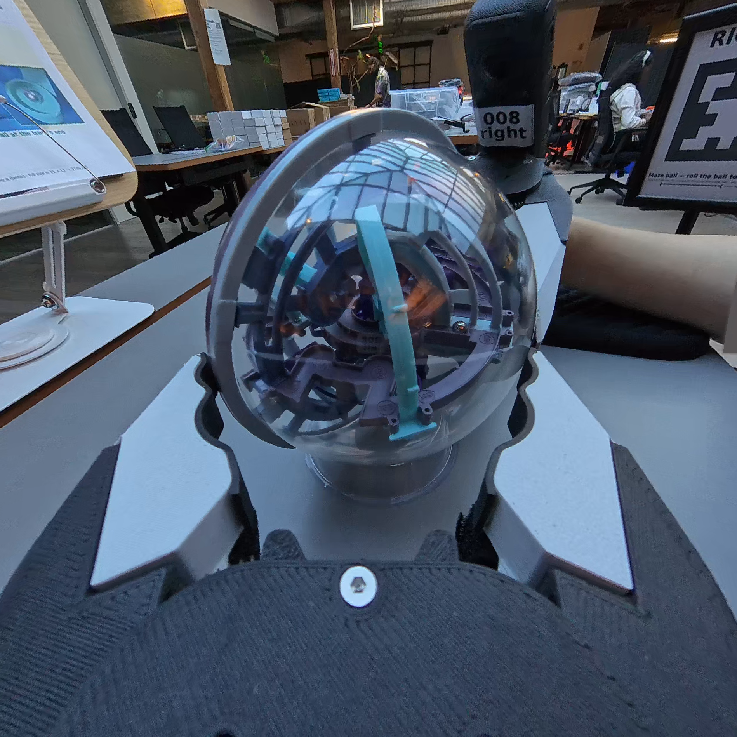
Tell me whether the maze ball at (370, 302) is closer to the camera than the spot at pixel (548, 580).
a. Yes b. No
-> b
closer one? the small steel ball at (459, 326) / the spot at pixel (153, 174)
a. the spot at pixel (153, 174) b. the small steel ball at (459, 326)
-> b
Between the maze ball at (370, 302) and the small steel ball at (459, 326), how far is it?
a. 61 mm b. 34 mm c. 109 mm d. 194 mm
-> b
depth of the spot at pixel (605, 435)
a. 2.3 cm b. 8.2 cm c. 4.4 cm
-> b
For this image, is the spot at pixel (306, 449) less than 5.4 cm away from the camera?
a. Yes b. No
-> b
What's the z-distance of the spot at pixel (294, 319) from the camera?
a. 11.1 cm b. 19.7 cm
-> a
